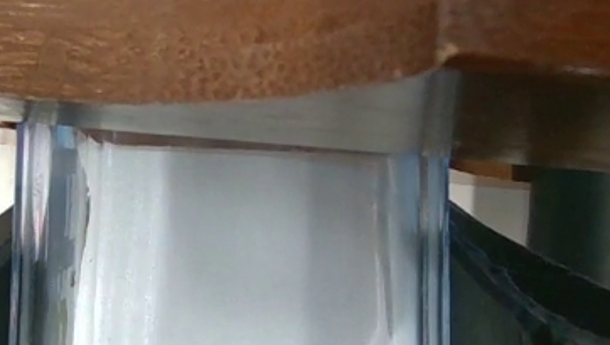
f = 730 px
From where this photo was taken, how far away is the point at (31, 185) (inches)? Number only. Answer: 4.3
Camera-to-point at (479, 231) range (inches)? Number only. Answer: 4.3
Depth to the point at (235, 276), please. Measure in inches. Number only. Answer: 4.2
